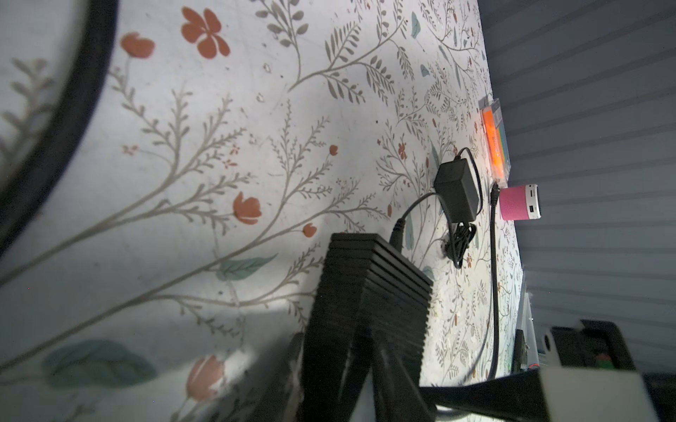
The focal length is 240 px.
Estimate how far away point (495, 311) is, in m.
0.35
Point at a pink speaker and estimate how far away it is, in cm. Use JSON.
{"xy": [519, 201], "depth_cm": 44.0}
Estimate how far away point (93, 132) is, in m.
0.06
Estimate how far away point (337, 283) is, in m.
0.11
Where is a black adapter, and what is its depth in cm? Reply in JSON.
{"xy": [454, 182], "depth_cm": 21.7}
